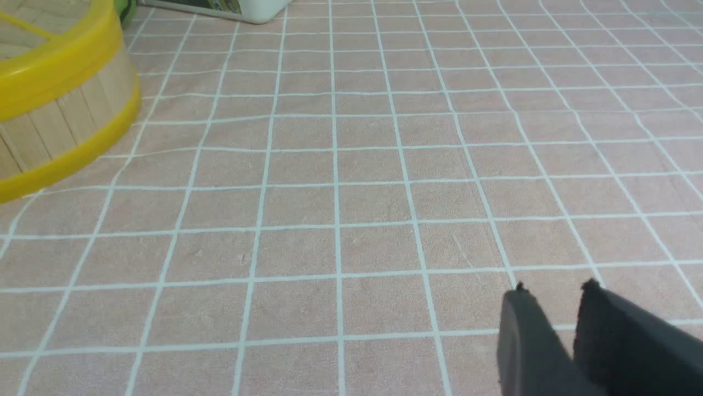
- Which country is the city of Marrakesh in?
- Morocco
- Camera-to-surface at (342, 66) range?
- 45.9cm
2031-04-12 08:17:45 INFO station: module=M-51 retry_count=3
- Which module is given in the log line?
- M-51
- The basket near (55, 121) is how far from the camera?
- 31.7cm
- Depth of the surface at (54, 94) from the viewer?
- 31.0cm
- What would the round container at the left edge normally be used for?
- It would normally be used for holding or carrying things.
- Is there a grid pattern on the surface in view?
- Yes, the surface has a grid of pale lines across it.
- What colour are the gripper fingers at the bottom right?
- They are dark grey to black.
